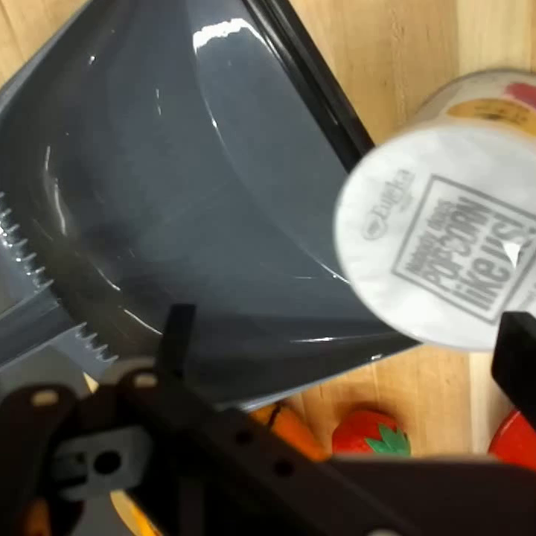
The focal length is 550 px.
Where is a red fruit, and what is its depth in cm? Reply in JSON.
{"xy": [359, 430], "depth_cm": 33.8}
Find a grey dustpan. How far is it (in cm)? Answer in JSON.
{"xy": [158, 171], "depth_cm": 31.9}
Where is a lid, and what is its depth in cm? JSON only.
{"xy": [455, 253], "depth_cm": 17.7}
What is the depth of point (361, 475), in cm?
9.2
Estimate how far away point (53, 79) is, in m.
0.281
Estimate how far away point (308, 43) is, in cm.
25.1
